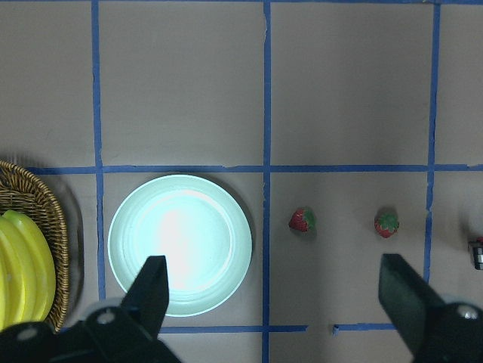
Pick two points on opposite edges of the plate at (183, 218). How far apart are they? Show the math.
Real size ≈ 19.9 cm
Edges: (118, 208), (242, 278)
Apparent size = √((242 - 118)² + (278 - 208)²) = 142 px
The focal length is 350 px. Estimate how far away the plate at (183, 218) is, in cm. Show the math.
Distance from the camera = focal length · real size / apparent size = 350 · 19.9 / 142 = 49.0 cm
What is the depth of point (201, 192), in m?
0.49
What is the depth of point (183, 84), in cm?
49.6
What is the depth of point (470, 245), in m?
0.52
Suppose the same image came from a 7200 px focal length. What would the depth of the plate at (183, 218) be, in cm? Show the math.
Distance from the camera = focal length · real size / apparent size = 7200 · 19.9 / 142 = 1009.0 cm
